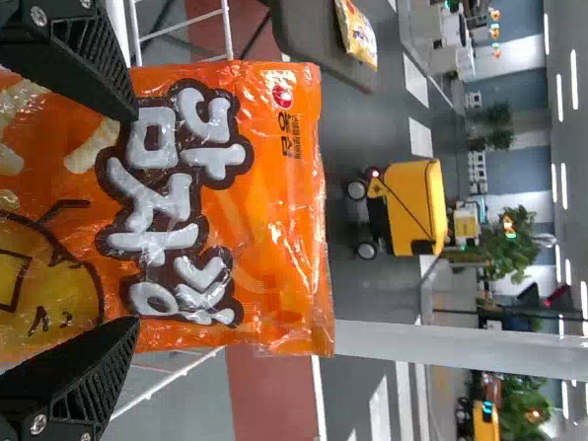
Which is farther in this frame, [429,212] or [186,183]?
[429,212]

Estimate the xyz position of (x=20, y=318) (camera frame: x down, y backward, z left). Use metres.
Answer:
(0.041, -0.162, 0.115)

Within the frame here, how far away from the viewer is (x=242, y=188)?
0.181 meters

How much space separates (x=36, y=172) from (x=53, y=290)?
52mm

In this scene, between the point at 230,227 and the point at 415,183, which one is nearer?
the point at 230,227

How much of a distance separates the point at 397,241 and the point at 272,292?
3.017 metres

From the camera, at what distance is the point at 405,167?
301.6cm

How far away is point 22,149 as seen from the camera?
0.545 feet

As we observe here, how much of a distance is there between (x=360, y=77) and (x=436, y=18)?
197.23 inches

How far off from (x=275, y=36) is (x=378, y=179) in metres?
2.262

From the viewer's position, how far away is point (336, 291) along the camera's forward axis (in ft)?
9.911

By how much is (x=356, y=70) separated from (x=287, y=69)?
1163 mm

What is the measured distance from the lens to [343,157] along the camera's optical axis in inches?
129.28

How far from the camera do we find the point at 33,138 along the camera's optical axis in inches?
6.56

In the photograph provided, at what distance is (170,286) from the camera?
0.566 ft

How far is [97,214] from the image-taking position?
0.167 metres

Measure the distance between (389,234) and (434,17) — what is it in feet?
12.753

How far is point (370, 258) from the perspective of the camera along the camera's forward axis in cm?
321.5

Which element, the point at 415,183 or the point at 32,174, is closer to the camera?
the point at 32,174

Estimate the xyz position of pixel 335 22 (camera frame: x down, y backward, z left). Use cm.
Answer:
(-59.1, -114.5, -12.5)

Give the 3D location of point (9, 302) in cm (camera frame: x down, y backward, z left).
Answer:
(3.4, -16.1, 11.9)
